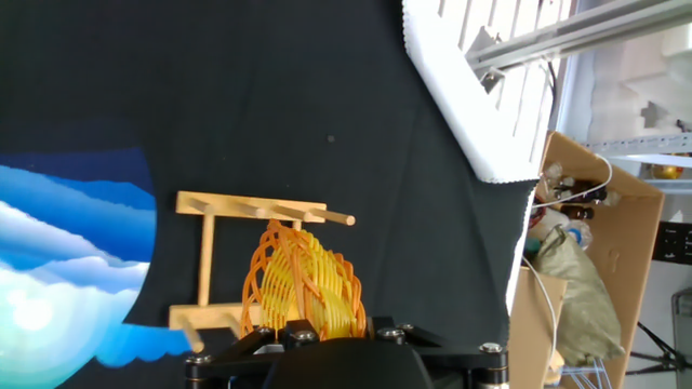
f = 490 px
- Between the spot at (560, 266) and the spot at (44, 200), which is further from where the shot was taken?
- The spot at (560, 266)
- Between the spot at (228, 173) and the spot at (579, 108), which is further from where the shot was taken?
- The spot at (579, 108)
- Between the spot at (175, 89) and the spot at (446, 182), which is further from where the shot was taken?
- The spot at (446, 182)
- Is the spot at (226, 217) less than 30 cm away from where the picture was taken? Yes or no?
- No
